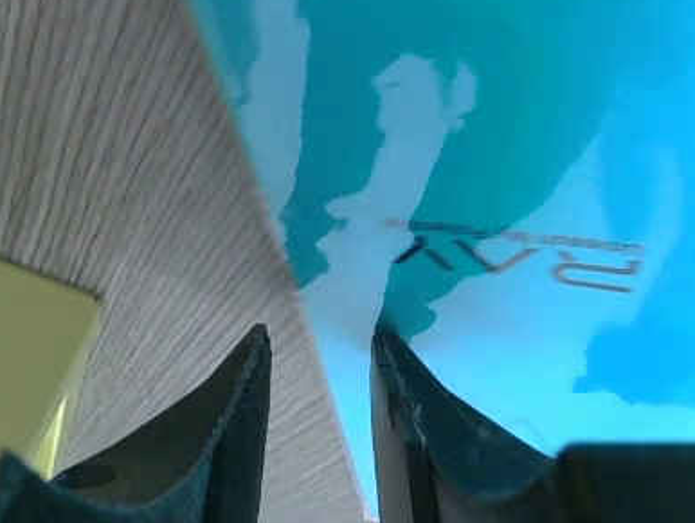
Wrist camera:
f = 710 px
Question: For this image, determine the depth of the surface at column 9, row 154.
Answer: Roughly 5.2 inches

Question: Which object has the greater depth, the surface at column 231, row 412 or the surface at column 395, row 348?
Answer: The surface at column 395, row 348

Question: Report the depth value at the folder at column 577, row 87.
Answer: Roughly 3.6 inches

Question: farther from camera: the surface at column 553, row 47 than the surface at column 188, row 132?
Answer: Nope

